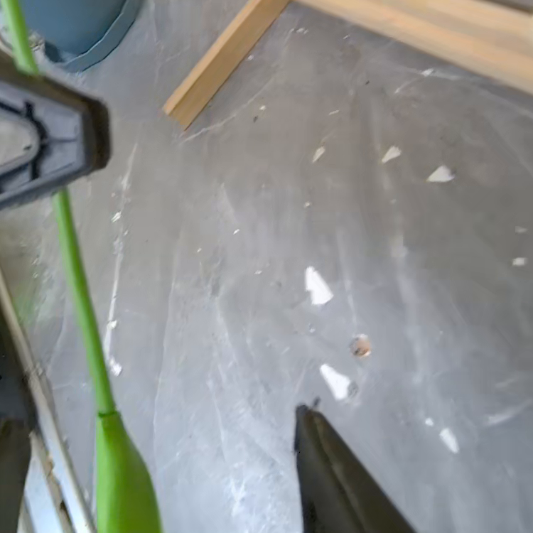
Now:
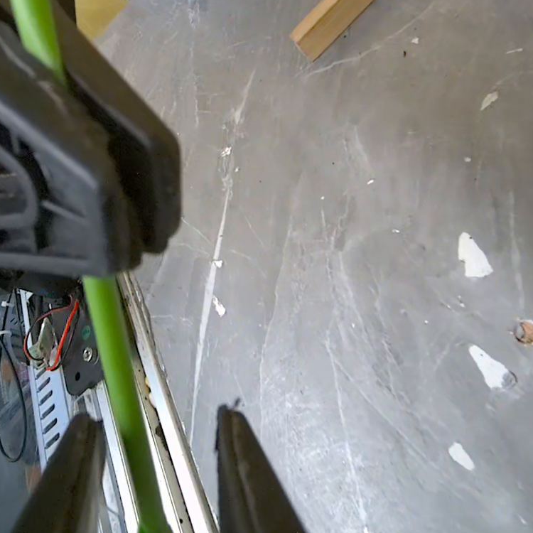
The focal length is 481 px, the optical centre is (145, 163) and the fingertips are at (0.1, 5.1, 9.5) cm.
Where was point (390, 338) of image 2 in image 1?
[260, 370]
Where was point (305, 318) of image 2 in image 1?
[190, 363]
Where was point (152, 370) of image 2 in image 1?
[54, 444]
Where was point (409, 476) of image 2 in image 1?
[283, 496]
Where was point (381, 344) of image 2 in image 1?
[253, 377]
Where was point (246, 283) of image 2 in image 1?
[139, 338]
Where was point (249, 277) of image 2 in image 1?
[141, 332]
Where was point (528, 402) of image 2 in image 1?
[366, 407]
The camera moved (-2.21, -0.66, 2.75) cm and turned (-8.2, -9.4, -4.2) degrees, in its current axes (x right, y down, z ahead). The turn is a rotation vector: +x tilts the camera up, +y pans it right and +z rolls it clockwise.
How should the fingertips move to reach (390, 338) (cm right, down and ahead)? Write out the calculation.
Same point in image 1: (260, 370)
Lens distortion: small
With the camera's turn undone = (260, 370) rotated by (8.2, 9.4, 4.2) degrees = (326, 311)
Parallax in x = 326 - 390 = -64 px
Pixels from centre = 326 - 145 = 181 px
Depth = (focal length × move right - pixels from centre × move ahead) / parallax = (481 × (-2.21) - 181 × 2.75) / (-64) = (-1063.01 - 497.75) / (-64) = -1560.76 / (-64) = 24.4 cm
Right of the camera ≈ 12.4 cm
Down from the camera ≈ 8.3 cm
From the fingertips = (right, down, depth) - fingertips = (12.4, 8.3, 24.4) - (0.1, 5.1, 9.5) = (12.3, 3.2, 14.9) cm
Would the fingertips close on that exact spot? no
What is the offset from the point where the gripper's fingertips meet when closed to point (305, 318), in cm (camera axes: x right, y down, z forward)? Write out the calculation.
Same point in image 1: (190, 363)
Lens distortion: small
With the camera's turn undone = (190, 363) rotated by (8.2, 9.4, 4.2) degrees = (255, 296)
Parallax in x = 255 - 305 = -50 px
Pixels from centre = 255 - 145 = 110 px
Depth = (focal length × move right - pixels from centre × move ahead) / parallax = (481 × (-2.21) - 110 × 2.75) / (-50) = (-1063.01 - 302.5) / (-50) = -1365.51 / (-50) = 27.3 cm
Right of the camera ≈ 9.0 cm
Down from the camera ≈ 8.2 cm
From the fingertips = (right, down, depth) - fingertips = (9.0, 8.2, 27.3) - (0.1, 5.1, 9.5) = (8.9, 3.1, 17.8) cm
Would the fingertips close on that exact spot? no
